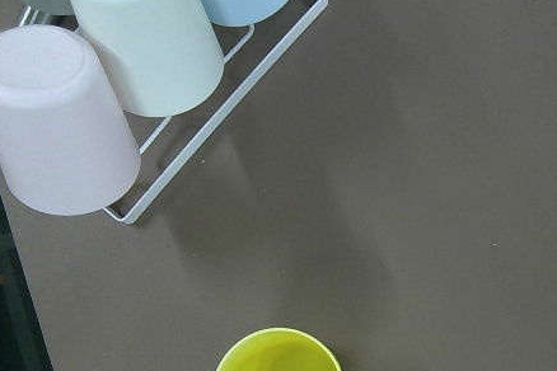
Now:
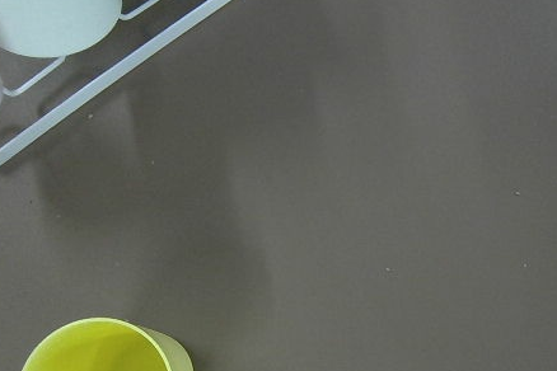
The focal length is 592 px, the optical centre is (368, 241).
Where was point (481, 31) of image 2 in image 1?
[535, 7]
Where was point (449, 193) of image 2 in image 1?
[538, 162]
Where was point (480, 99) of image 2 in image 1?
[547, 70]
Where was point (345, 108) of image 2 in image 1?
[425, 106]
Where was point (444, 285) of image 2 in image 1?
[551, 247]
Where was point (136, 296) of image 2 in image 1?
[276, 311]
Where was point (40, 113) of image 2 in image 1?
[160, 167]
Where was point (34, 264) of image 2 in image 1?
[183, 300]
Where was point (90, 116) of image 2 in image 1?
[203, 161]
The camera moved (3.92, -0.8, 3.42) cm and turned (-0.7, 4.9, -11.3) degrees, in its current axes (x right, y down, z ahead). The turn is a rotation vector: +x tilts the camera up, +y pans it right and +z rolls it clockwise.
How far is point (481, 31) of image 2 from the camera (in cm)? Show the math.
In image 1: (535, 7)
Lens distortion: small
Without the rotation = (535, 7) rotated by (0.7, -4.9, 11.3) degrees = (525, 36)
Disparity in x = 525 - 481 = 44 px
Pixels from centre = 525 - 368 = 157 px
Depth = (focal length * move right - pixels from centre * move ahead) / disparity = (592 * 3.92 - 157 * 3.42) / 44 = (2320.64 - 536.94) / 44 = 1783.7 / 44 = 40.5 cm
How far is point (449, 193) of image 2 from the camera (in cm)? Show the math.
In image 1: (538, 162)
Lens distortion: small
Without the rotation = (538, 162) rotated by (0.7, -4.9, 11.3) degrees = (497, 186)
Disparity in x = 497 - 449 = 48 px
Pixels from centre = 497 - 368 = 129 px
Depth = (focal length * move right - pixels from centre * move ahead) / disparity = (592 * 3.92 - 129 * 3.42) / 48 = (2320.64 - 441.18) / 48 = 1879.46 / 48 = 39.2 cm
